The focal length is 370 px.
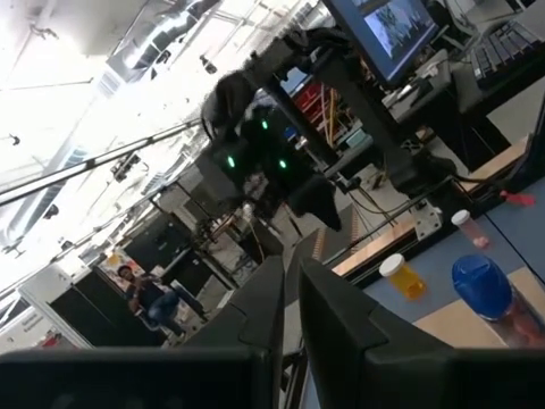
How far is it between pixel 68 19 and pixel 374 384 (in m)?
3.483

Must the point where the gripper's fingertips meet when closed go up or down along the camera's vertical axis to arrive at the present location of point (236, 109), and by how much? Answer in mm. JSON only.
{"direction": "up", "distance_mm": 148}

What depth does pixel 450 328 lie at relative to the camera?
44.6 cm

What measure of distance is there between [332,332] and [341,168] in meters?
1.238

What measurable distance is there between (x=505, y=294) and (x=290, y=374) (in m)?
0.500

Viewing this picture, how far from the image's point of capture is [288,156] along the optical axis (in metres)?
0.525

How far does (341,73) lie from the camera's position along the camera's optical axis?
63.1 cm

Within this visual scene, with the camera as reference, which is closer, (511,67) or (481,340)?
(481,340)

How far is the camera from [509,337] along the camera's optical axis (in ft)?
1.128

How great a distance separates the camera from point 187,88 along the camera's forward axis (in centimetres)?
438.1

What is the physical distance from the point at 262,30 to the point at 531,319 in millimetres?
4658

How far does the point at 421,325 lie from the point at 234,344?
501 mm

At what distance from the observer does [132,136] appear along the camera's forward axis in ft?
14.359

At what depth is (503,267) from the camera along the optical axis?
54.0 centimetres

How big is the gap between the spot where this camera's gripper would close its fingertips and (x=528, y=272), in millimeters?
431

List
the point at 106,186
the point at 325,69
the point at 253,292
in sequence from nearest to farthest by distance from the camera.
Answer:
the point at 253,292 < the point at 325,69 < the point at 106,186

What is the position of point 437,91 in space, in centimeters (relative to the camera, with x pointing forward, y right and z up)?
(106.0, 46.7, 32.0)

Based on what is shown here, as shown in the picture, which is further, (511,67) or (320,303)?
(511,67)

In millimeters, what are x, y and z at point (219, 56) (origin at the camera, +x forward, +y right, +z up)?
(4344, -631, 1756)

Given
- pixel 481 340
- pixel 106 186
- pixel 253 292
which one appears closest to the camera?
pixel 253 292

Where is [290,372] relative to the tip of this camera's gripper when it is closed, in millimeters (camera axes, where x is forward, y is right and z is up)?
(622, 29, -315)

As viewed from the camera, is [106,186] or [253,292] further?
[106,186]

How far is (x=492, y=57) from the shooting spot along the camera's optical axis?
1.016 meters

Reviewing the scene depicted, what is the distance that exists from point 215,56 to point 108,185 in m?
2.007

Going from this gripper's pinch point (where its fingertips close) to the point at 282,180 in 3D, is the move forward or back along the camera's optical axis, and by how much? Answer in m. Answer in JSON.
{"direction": "forward", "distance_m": 0.413}

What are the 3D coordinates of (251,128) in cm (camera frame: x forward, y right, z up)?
(50.2, -2.9, 10.3)

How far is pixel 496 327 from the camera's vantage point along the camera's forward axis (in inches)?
13.45
